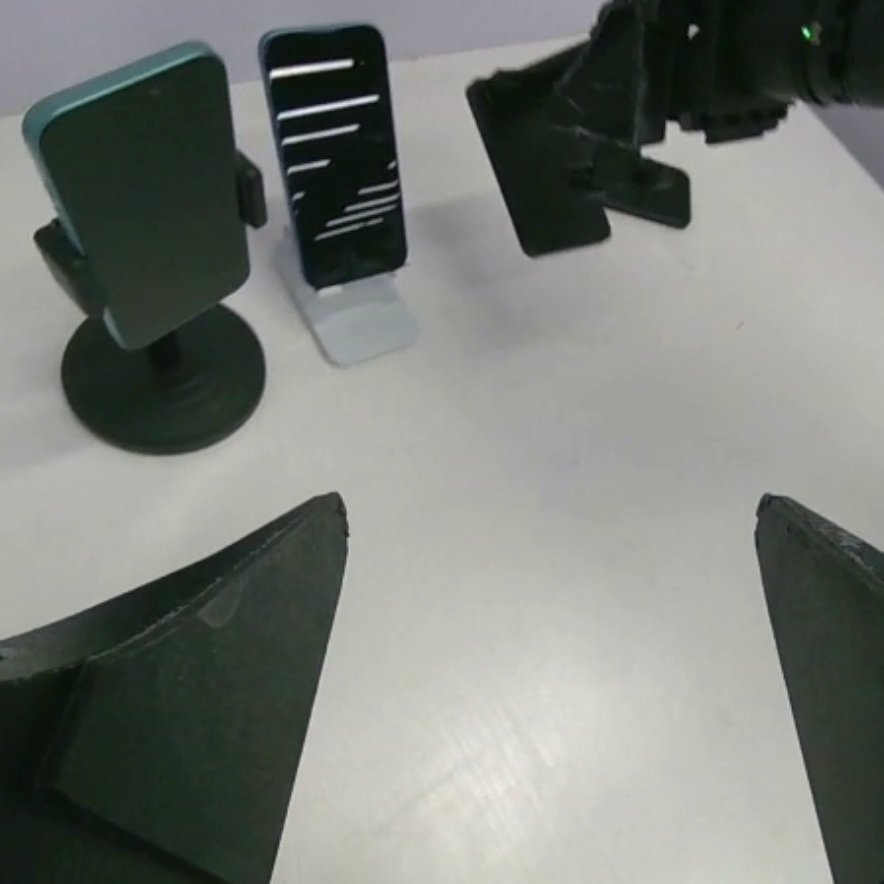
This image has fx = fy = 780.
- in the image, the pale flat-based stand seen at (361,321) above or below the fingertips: Above
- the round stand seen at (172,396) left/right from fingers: Left by 22.6 centimeters
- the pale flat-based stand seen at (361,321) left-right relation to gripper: Left
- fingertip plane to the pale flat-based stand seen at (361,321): 30.5 centimeters
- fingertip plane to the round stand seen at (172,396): 21.5 centimeters
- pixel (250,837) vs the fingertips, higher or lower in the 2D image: Lower
